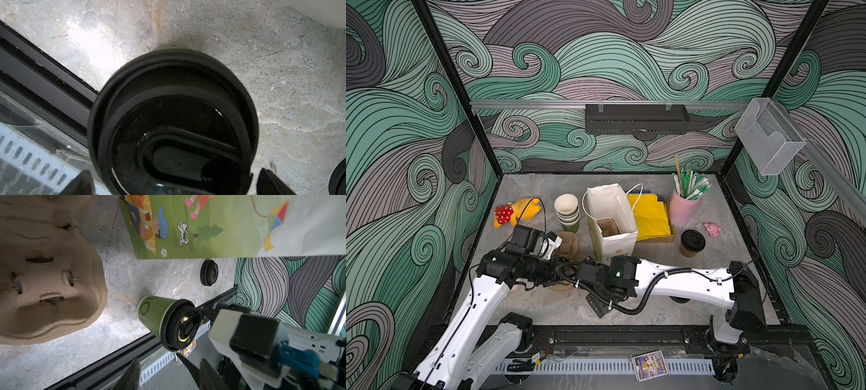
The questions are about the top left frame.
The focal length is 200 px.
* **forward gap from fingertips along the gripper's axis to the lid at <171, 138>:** 0.6 centimetres
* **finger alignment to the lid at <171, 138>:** left 0.0 centimetres, up 2.0 centimetres
